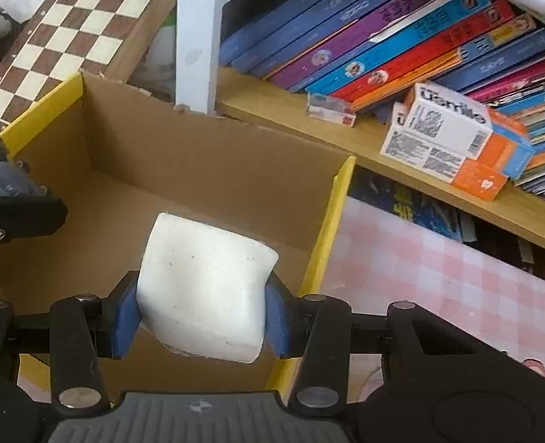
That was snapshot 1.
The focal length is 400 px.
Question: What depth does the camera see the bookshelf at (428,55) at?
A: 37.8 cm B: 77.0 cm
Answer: A

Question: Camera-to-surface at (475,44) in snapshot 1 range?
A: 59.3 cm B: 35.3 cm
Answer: B

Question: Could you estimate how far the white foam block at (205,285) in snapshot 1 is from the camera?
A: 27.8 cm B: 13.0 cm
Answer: B

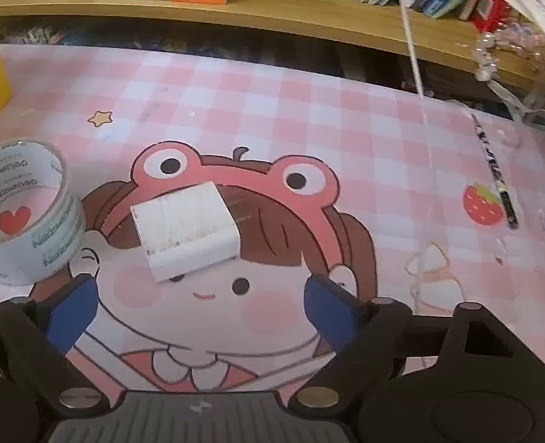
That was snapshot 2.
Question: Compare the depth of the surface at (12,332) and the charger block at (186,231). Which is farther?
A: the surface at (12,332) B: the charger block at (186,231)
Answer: B

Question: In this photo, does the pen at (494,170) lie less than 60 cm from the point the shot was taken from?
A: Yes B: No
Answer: A

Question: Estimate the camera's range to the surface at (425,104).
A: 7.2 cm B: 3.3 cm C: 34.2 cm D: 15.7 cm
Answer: C

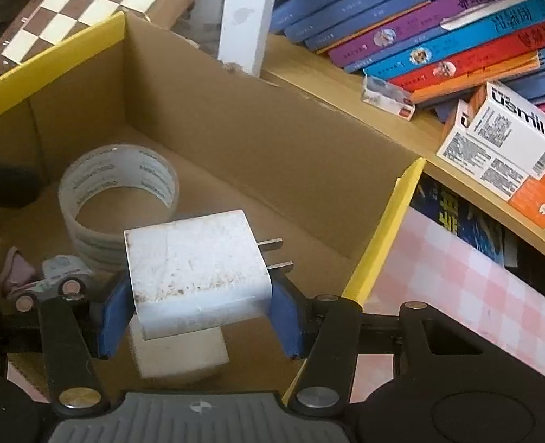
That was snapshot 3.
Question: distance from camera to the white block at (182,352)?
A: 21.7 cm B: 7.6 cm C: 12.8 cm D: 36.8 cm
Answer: A

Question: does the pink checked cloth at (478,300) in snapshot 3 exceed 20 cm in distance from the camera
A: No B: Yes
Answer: B

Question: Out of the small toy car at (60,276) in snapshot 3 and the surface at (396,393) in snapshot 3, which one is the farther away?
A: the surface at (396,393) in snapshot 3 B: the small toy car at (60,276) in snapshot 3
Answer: B

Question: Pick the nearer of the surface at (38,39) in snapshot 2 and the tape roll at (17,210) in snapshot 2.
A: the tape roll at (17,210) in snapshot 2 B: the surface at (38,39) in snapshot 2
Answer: A

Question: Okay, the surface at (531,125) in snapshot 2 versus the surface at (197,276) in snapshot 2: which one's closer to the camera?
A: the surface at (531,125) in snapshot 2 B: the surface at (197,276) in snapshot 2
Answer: B

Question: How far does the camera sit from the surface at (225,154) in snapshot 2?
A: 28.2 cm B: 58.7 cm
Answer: A

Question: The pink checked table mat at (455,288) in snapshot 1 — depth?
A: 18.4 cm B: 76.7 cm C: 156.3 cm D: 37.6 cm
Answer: D

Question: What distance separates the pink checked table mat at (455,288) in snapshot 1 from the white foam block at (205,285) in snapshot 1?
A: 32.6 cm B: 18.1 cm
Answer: A

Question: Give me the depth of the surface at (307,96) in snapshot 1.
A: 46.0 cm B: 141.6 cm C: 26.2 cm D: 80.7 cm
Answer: A

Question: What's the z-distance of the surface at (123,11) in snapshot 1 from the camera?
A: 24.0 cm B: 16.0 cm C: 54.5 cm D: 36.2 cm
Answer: D

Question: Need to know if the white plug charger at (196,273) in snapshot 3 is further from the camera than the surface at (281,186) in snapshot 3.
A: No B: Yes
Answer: A

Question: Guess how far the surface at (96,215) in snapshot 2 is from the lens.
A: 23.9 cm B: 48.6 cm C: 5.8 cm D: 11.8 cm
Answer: A

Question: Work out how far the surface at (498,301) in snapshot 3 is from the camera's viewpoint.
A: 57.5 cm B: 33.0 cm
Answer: B

